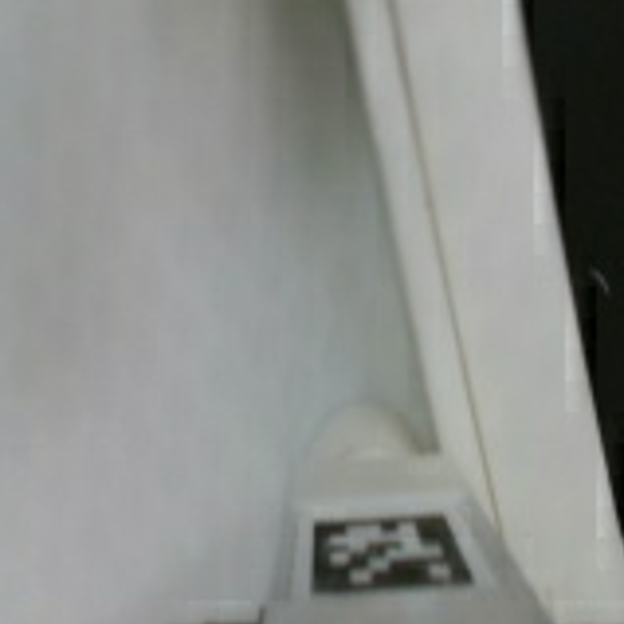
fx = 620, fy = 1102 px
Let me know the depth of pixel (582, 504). 115 mm.
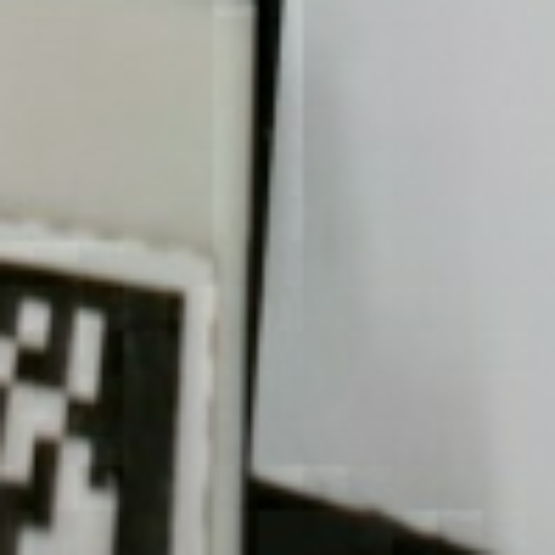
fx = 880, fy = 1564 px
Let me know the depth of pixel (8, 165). 83 mm.
